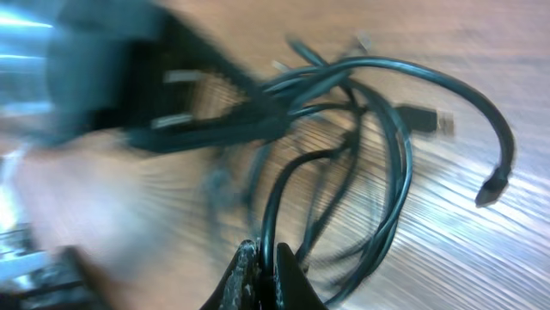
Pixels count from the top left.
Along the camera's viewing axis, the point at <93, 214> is 469 millimeters out.
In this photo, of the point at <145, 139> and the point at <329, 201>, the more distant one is the point at <329, 201>.
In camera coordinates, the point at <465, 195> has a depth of 233 millimeters.
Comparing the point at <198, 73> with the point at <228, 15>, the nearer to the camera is the point at <198, 73>.
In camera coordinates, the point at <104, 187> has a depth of 474 millimeters.
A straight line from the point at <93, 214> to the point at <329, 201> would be 410 millimeters long.
